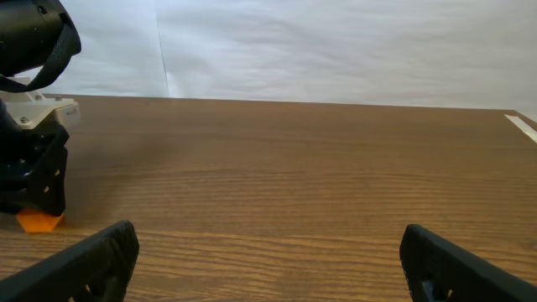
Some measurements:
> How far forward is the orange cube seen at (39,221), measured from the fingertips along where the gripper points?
0.149 m
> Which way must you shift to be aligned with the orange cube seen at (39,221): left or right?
left
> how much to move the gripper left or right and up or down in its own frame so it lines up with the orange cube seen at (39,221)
0.252 m left; 0.133 m down
